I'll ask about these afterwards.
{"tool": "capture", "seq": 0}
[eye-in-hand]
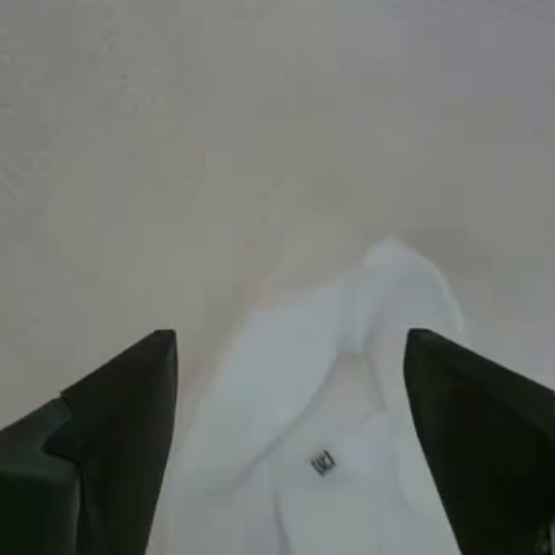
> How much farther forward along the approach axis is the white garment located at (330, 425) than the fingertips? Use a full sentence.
The white garment located at (330, 425) lies ahead of the gripper tips, along the gripper axis, by 8.7 cm.
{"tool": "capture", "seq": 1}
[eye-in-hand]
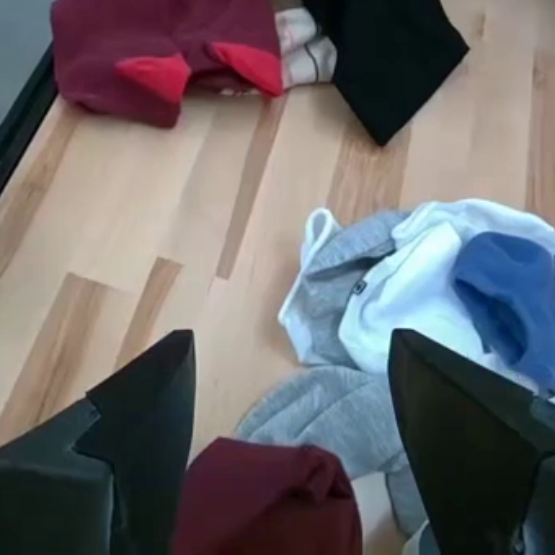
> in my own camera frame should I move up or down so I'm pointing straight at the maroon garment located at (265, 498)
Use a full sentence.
In image space, the end effector points at the maroon garment located at (265, 498) after moving down.
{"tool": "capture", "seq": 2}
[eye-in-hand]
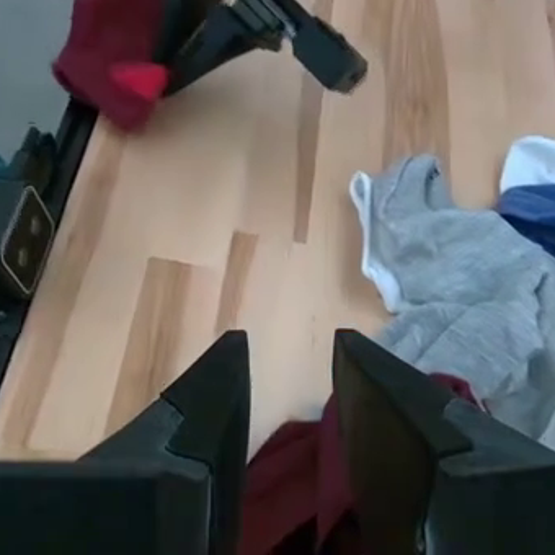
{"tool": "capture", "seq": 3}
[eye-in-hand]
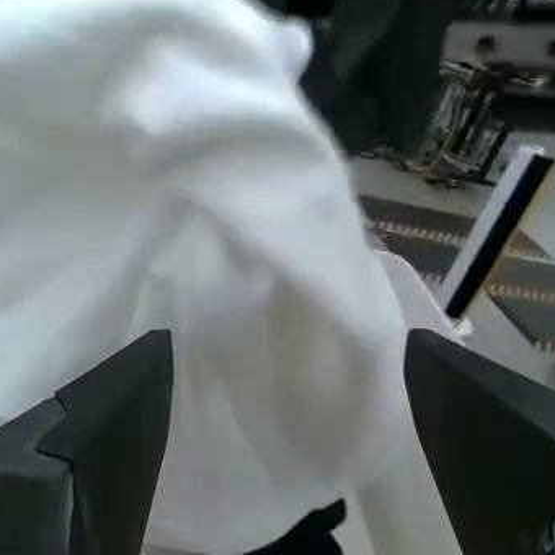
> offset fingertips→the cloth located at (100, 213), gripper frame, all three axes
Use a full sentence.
Using the gripper's own axes, the move from the fingertips to the cloth located at (100, 213) is 4.4 cm to the left, 2.2 cm up and 2.6 cm forward.
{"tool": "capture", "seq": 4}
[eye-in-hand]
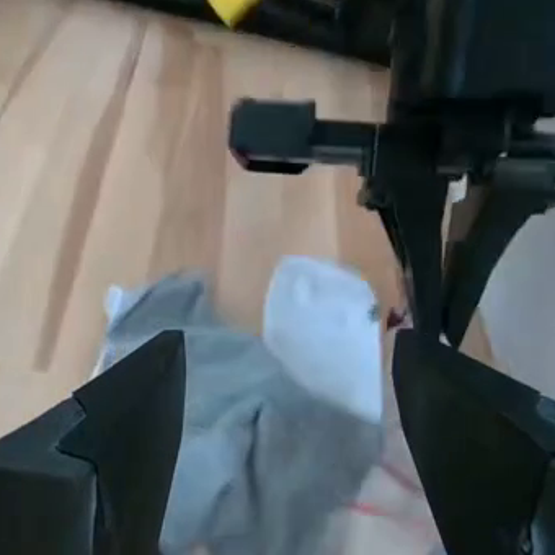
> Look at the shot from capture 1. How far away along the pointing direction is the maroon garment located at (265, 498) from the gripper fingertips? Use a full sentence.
Along the gripper's pointing direction, the maroon garment located at (265, 498) lies ahead of the fingertips by 6.5 cm.
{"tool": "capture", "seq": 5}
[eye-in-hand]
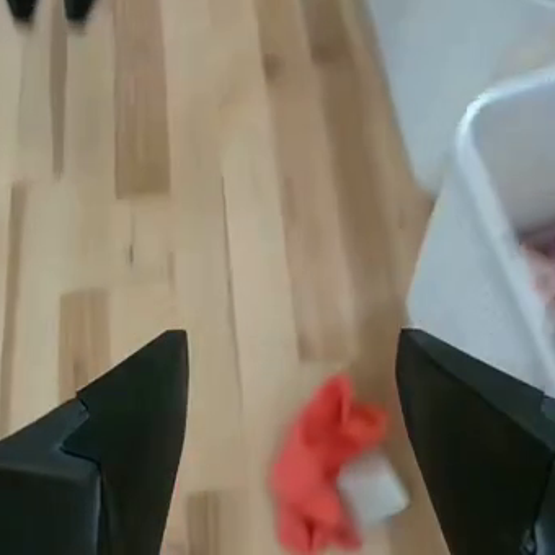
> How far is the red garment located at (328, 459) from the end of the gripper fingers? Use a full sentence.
The straight-line distance between the gripper tips and the red garment located at (328, 459) is 24.5 cm.
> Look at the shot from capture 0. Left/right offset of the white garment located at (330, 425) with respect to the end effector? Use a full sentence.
The lateral offset of the white garment located at (330, 425) from the gripper fingertips is 2.7 cm to the right.
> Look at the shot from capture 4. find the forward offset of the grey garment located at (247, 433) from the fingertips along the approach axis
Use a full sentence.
The forward offset of the grey garment located at (247, 433) from the gripper's fingertips along the approach axis is 11.0 cm.
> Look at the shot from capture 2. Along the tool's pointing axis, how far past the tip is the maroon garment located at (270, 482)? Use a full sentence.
Measured along the approach axis, the fingertips are short of the maroon garment located at (270, 482) by 7.1 cm.
